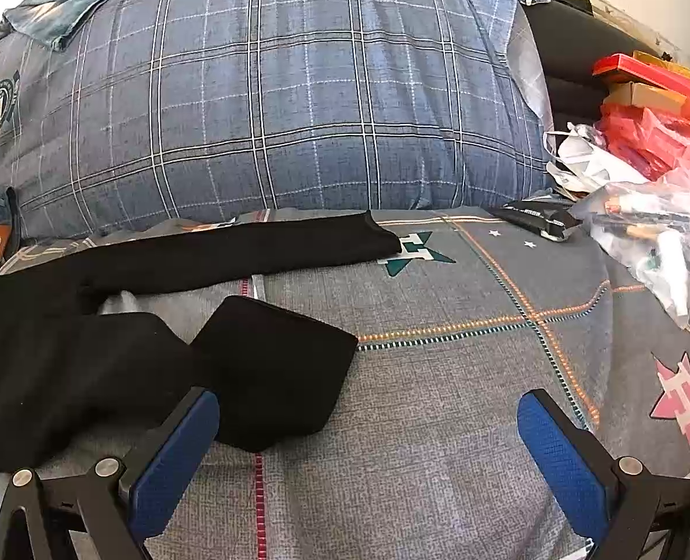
[request] Which one is deeper in the image, point column 272, row 74 or point column 361, row 285?
[reply] point column 272, row 74
[request] Quick one: depth of point column 519, row 477?
[reply] 16.6 centimeters
[request] Camera-to-point column 142, row 344 range?
[reply] 17.9 centimeters
[request] What depth would a depth sensor at the camera report for point column 243, row 305?
[reply] 26.0 centimeters
[request] Tell me the distance from the viewpoint to point column 424, row 70.
[reply] 48.3 centimeters
[request] Please report the distance between the lens and point column 587, row 224.
[reply] 42.4 centimeters
